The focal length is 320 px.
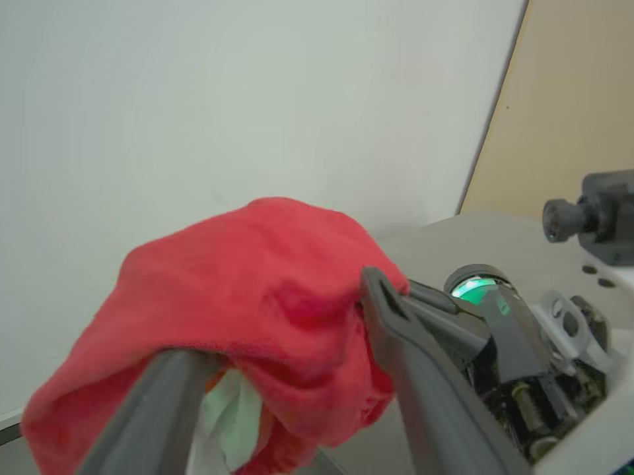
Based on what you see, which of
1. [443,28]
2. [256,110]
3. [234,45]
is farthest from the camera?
[443,28]

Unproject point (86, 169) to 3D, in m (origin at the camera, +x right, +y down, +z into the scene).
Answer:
(-0.379, -0.114, 0.499)

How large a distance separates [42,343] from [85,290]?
0.398 ft

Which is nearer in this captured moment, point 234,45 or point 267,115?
point 234,45

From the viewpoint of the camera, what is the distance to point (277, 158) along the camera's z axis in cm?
78.1

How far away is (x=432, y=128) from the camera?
1.265m

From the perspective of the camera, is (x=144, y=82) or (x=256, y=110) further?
(x=256, y=110)

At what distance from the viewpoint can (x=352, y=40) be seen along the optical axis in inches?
32.29

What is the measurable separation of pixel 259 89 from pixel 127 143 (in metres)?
0.295

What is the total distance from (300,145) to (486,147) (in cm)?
110.4

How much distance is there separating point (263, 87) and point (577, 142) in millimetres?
1274

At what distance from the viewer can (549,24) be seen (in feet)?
4.203

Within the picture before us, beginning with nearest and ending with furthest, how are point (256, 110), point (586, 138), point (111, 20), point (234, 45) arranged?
point (111, 20) → point (234, 45) → point (256, 110) → point (586, 138)

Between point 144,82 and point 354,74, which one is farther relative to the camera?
point 354,74

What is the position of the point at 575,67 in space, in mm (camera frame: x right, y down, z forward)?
(954, -629, 1244)

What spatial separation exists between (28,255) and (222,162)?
38.7 cm

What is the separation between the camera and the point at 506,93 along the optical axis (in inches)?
56.27

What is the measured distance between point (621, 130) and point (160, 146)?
58.86 inches

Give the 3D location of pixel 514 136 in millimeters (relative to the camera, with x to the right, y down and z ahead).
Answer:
(838, -432, 1440)

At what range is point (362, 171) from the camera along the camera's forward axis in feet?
3.436

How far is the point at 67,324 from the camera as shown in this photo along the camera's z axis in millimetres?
551

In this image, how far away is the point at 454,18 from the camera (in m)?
1.106

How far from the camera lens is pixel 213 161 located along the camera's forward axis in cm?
66.4
